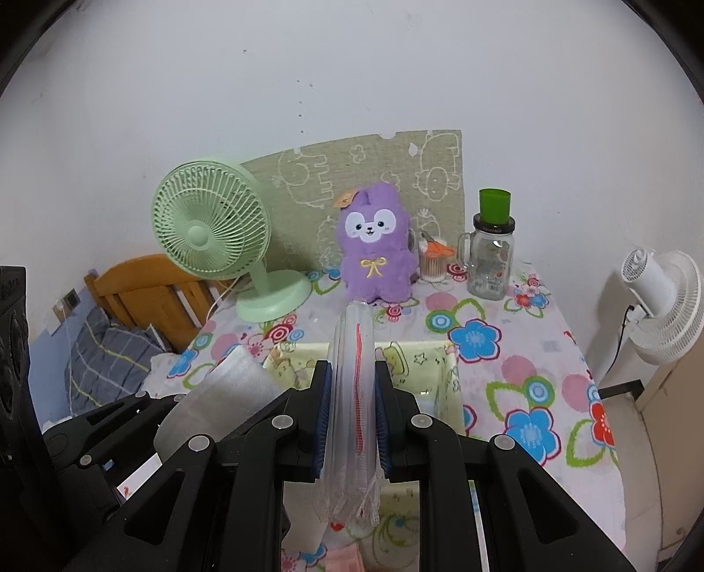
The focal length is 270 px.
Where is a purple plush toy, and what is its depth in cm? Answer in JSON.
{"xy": [377, 267], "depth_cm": 46.0}
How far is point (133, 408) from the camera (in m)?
0.10
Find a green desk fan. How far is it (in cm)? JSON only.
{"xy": [211, 223], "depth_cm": 35.1}
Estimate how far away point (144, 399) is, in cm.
10.6
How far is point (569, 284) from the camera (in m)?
0.53
